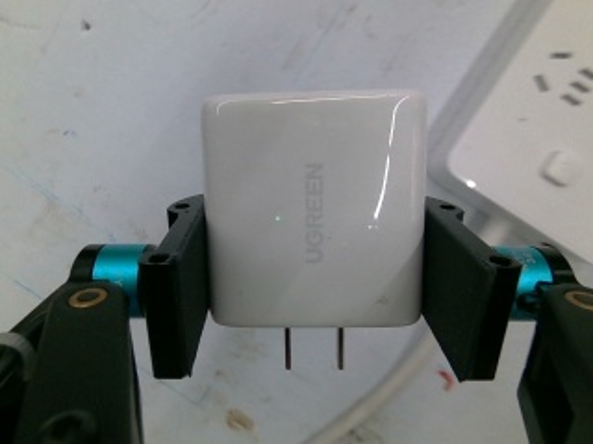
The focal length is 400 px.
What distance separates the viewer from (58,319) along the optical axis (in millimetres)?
61

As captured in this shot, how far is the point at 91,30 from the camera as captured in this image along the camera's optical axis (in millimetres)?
211

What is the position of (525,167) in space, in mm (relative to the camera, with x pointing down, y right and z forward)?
(-24, 99, 179)

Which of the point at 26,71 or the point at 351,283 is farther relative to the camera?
the point at 26,71

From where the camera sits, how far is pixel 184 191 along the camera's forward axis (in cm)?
21.3

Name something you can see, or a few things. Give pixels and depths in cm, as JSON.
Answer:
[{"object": "white charger", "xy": [312, 208], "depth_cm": 8.4}]

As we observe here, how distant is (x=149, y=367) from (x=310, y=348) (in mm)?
90

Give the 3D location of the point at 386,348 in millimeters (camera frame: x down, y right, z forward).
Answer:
(67, 47, 214)

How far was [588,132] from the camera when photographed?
7.00 inches

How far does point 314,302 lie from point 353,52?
16.0 centimetres

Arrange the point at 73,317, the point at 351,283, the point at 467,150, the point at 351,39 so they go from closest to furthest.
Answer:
the point at 73,317 < the point at 351,283 < the point at 467,150 < the point at 351,39

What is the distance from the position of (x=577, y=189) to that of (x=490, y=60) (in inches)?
2.99

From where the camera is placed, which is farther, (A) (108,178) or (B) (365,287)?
(A) (108,178)

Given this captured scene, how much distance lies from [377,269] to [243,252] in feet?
0.095

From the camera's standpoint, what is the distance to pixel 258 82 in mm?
210

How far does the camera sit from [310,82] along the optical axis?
209 mm

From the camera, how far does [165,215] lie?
214mm

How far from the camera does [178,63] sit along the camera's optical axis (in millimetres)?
211
